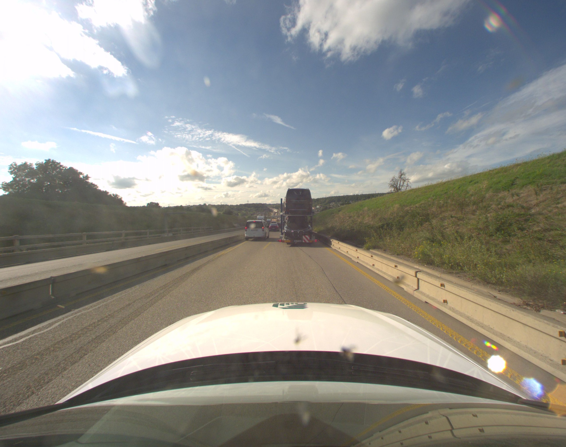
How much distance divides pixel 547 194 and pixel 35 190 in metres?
115

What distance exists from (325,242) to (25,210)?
58878mm

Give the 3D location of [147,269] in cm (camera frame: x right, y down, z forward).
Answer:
(-449, 149, 681)

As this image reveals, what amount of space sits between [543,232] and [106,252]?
68.5 ft

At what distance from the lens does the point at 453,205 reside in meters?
16.3

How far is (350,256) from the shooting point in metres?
8.79

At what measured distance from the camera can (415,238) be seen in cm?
839

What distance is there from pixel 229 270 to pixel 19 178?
4114 inches

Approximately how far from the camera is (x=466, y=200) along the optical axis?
14.6 m

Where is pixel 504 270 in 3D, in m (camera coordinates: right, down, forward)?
(4.47, 0.97, 4.35)

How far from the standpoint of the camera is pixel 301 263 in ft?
26.1

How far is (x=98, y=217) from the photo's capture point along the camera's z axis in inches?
2172

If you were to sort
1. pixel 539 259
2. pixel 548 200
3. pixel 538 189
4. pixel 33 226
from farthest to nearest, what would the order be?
pixel 33 226
pixel 538 189
pixel 548 200
pixel 539 259

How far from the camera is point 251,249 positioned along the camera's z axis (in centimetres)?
1225

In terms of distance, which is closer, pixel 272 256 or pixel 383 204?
pixel 272 256

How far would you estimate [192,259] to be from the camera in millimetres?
9190

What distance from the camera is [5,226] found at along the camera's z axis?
34.4 m

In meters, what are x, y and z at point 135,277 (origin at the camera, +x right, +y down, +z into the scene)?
(-4.36, 1.56, 6.09)

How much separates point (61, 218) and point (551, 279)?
6738cm

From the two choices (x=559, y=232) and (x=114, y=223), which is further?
(x=114, y=223)

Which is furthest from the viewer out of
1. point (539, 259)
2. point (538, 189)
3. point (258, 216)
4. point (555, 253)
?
point (258, 216)

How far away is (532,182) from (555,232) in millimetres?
8074

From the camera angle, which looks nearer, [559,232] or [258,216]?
[559,232]
